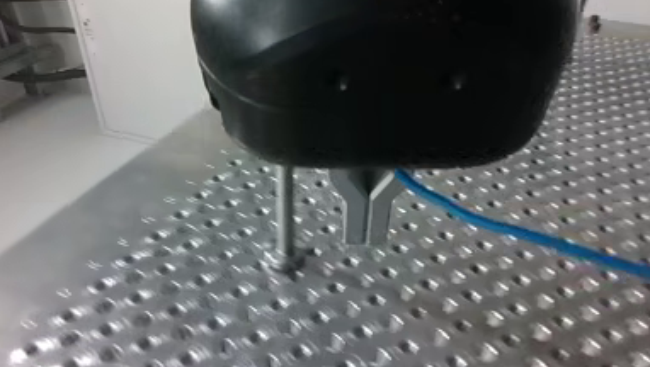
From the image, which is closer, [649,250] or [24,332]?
[24,332]

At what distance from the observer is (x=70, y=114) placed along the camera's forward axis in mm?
1874

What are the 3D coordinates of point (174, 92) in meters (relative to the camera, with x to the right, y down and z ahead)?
(-0.448, -0.271, 1.553)

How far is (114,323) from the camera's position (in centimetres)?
22.3

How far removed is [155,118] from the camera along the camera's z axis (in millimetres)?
1632

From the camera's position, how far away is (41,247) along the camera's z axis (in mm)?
262

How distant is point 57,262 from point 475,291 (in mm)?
203

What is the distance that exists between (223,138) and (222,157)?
2.5cm

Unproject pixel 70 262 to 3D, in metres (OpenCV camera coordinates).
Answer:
(-0.125, 0.039, 0.254)

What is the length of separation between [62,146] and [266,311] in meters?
1.686

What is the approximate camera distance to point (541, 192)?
315mm

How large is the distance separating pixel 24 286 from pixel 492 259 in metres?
0.226

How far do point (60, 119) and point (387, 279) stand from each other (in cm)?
188.0

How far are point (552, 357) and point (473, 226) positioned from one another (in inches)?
3.44

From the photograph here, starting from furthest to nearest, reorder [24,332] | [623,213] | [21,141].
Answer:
[21,141], [623,213], [24,332]

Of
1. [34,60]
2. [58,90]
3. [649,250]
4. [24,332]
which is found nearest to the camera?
[24,332]

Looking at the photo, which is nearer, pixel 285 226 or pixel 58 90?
pixel 285 226

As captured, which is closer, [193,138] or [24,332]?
[24,332]

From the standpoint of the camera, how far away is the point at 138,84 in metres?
1.585

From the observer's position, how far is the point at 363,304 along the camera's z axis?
0.235 metres

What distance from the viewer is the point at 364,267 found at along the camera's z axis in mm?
256

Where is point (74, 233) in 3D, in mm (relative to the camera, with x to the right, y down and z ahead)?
(-132, 26, 272)

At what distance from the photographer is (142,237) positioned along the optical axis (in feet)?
0.890
